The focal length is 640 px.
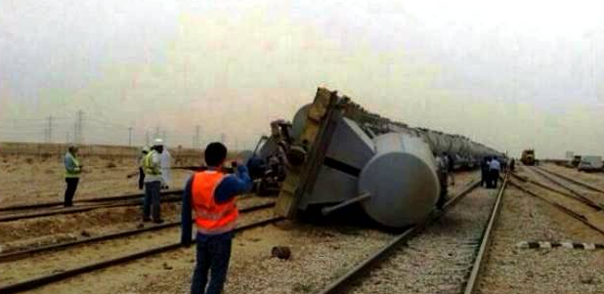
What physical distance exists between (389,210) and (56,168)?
1190 inches

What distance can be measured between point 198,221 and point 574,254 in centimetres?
817

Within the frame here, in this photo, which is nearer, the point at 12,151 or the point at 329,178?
the point at 329,178

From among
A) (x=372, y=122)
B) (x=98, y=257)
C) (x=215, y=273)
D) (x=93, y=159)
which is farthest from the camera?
(x=93, y=159)

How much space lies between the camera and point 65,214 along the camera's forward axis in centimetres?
1391

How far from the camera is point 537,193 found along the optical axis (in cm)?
2876

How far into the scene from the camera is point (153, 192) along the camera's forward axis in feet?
44.5

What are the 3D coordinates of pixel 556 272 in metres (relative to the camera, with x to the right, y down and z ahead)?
(3.76, 1.85, 9.43)

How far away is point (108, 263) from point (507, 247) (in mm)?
7096

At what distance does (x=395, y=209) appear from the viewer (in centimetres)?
1276

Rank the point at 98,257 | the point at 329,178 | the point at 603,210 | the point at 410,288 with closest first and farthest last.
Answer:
the point at 410,288
the point at 98,257
the point at 329,178
the point at 603,210

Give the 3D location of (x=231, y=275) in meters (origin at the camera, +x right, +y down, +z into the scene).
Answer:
(-0.94, 1.70, 8.44)

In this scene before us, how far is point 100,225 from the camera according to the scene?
13.7 metres

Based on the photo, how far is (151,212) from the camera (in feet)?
45.5

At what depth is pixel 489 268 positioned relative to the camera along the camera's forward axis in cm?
954

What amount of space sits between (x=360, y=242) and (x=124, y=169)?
2967 centimetres

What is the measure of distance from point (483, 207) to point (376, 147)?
26.6 feet

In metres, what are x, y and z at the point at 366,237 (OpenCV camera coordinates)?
(1.25, 1.77, 12.45)

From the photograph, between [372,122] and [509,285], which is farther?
[372,122]

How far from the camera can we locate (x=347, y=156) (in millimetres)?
13309

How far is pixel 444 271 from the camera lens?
9.17 m

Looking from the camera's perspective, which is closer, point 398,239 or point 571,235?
point 398,239

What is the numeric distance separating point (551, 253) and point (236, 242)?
5.55 m
